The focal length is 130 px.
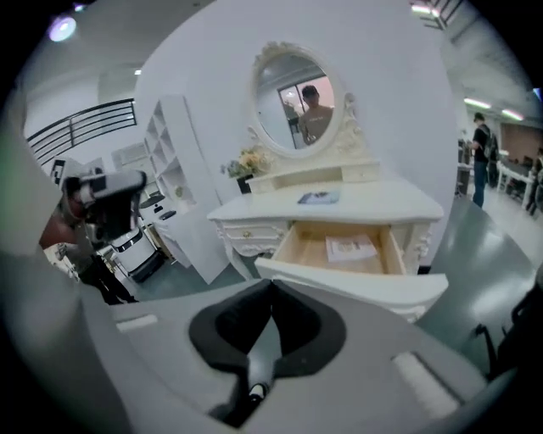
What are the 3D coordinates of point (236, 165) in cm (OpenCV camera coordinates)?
(-27.1, -38.5, 91.7)

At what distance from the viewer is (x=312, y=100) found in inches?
21.24

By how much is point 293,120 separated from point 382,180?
573 millimetres

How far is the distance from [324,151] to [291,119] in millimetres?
275

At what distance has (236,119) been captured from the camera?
789mm

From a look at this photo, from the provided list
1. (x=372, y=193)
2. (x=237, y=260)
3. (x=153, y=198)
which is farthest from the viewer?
(x=153, y=198)

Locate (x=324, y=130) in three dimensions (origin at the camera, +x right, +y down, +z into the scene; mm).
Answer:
(283, -463, 592)

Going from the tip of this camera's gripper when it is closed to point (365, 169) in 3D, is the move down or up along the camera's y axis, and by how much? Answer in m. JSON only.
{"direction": "up", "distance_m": 0.259}

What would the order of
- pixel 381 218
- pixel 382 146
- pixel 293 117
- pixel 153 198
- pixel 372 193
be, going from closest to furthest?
pixel 381 218 → pixel 372 193 → pixel 382 146 → pixel 293 117 → pixel 153 198

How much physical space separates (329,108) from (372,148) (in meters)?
0.303

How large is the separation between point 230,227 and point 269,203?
232mm

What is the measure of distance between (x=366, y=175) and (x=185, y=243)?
4.605 feet

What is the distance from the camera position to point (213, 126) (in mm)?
916

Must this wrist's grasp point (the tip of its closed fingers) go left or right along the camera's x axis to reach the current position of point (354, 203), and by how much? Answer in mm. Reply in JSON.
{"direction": "right", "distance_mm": 266}

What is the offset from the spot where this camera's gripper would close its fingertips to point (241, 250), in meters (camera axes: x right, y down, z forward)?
(-0.165, 0.138, 0.588)

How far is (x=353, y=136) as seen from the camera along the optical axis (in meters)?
0.519

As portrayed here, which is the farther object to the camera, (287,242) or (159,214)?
(159,214)

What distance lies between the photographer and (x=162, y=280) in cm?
146.5

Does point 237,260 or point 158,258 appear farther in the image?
point 158,258

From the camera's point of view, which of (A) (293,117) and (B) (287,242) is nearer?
(B) (287,242)

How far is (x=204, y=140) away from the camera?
1042 millimetres

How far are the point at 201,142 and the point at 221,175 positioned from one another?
40.7cm

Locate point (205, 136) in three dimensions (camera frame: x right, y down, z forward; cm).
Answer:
(-62.4, -74.9, 101.6)

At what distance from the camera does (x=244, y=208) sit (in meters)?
0.620

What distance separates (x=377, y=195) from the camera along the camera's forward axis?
371 millimetres

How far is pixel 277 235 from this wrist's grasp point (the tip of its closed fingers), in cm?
42.7

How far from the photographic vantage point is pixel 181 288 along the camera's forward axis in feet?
4.110
